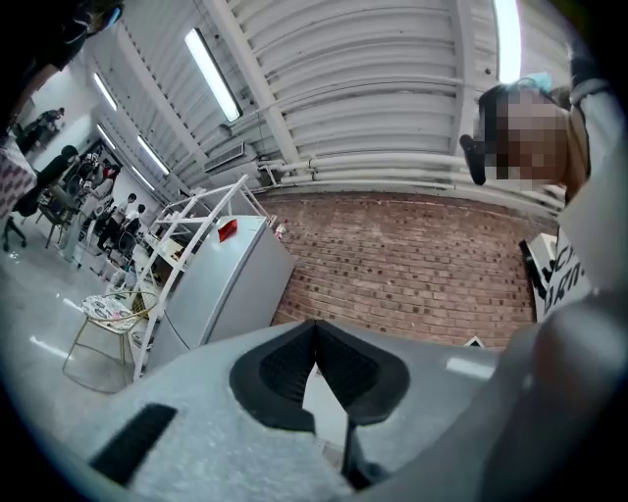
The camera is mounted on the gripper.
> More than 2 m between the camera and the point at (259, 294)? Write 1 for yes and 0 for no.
0
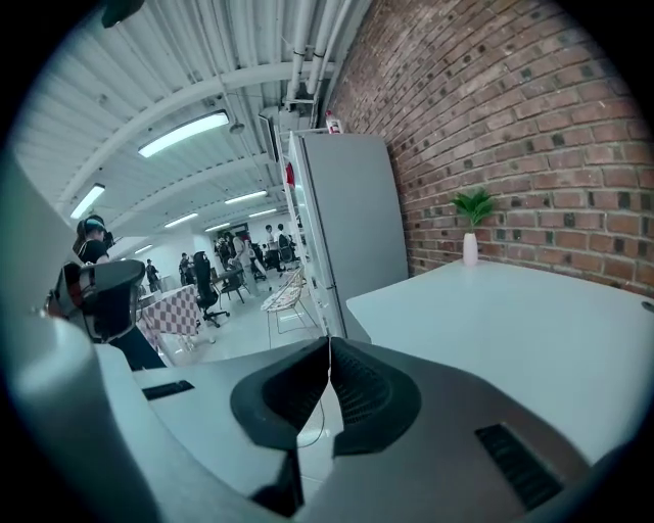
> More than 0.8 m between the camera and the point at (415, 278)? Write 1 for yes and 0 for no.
0
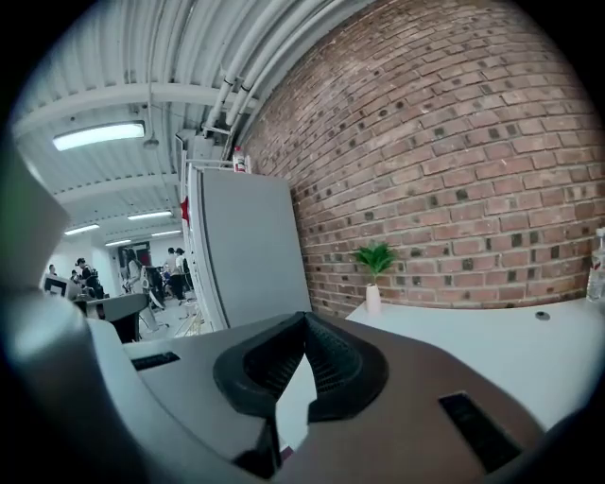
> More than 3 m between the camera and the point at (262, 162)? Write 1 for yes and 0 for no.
0
